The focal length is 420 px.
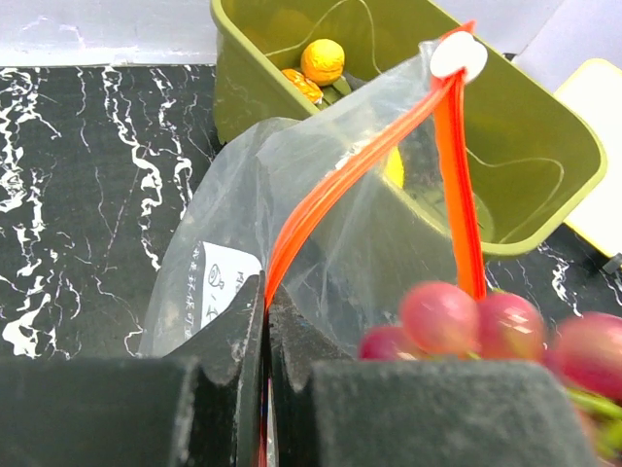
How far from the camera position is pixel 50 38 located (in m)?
0.493

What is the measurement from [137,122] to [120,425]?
524mm

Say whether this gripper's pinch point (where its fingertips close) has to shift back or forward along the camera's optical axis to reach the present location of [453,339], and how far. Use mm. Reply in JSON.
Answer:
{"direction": "back", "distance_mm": 71}

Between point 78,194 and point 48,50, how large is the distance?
8.85 inches

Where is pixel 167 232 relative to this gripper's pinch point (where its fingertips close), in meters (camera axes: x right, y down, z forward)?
(-0.133, -0.022, 0.277)

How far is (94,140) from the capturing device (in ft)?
1.505

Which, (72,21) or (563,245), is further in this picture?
(563,245)

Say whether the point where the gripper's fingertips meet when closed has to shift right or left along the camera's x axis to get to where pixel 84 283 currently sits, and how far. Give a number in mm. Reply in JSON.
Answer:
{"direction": "left", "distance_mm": 194}

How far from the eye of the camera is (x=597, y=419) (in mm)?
99

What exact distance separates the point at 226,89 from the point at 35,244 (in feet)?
0.801

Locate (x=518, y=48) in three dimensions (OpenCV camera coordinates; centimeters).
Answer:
(41.3, -37.1, 88.1)

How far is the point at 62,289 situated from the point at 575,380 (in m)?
0.387

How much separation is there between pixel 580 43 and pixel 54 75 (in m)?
0.861

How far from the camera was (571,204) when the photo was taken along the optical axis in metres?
0.373

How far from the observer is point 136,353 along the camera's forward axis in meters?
0.353

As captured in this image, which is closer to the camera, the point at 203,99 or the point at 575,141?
the point at 575,141

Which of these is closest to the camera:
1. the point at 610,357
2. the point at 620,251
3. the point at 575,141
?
the point at 610,357

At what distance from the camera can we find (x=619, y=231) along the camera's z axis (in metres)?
0.586

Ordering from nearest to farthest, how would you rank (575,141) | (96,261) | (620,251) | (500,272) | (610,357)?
1. (610,357)
2. (96,261)
3. (575,141)
4. (500,272)
5. (620,251)

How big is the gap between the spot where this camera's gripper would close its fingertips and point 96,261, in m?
0.303

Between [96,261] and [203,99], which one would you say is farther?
[203,99]

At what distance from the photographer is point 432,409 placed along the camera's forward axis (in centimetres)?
3.2

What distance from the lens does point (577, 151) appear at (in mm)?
464

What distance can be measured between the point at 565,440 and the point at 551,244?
64.6 centimetres

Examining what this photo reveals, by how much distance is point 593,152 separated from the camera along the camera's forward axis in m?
0.443

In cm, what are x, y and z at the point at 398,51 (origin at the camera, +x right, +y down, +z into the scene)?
(11.4, -23.9, 56.4)

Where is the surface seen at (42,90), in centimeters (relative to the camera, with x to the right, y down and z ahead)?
(-32.2, -17.1, 47.3)
